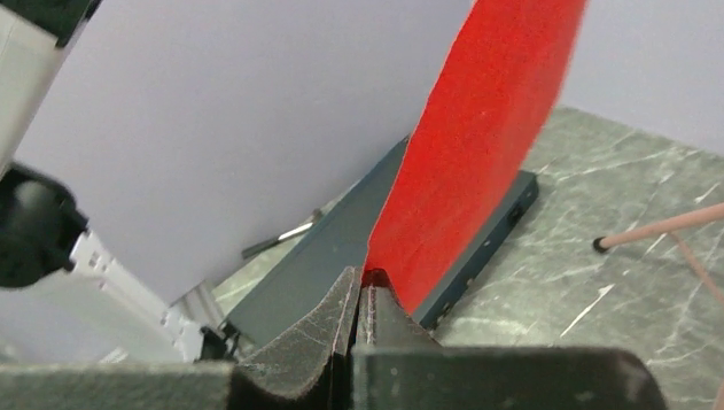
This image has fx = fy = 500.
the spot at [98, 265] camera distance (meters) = 0.492
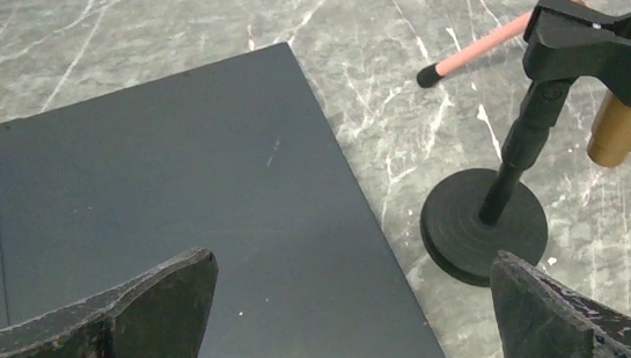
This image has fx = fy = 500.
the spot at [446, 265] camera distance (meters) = 0.402
